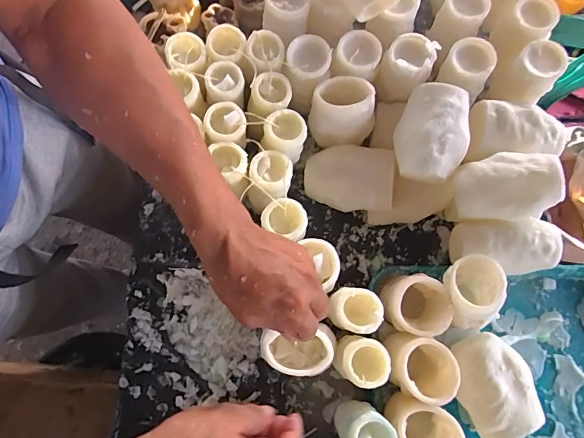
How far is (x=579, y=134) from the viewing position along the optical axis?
0.85 metres

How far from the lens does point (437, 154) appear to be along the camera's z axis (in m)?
0.48

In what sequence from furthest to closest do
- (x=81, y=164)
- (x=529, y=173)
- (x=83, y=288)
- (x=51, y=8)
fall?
(x=83, y=288), (x=81, y=164), (x=529, y=173), (x=51, y=8)

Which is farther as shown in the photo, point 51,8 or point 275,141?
point 275,141

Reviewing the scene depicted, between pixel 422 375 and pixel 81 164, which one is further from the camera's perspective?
pixel 81 164

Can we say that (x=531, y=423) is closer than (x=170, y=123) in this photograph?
No

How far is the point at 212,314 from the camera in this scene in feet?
1.74

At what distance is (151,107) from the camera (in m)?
0.32

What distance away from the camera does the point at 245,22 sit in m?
0.60

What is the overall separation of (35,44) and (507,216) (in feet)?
1.64

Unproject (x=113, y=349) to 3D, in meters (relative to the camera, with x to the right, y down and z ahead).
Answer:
(-0.386, 0.282, 0.874)

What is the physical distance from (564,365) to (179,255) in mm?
529

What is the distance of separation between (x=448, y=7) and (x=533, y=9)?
0.12 meters

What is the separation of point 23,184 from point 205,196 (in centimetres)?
28.7

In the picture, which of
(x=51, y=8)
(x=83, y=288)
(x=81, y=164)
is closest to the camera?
(x=51, y=8)

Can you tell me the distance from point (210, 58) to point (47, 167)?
0.797 ft

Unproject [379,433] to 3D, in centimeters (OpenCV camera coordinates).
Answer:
(9.1, 22.4, 42.2)

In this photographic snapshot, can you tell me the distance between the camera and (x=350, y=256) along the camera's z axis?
0.57 meters

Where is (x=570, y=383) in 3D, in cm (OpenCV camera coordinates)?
(36.0, 21.3, 52.3)

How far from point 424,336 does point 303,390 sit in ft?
0.57

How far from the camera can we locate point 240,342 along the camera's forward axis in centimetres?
52.6

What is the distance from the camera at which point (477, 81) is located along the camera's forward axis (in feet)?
1.71

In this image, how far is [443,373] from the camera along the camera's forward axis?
1.585 feet
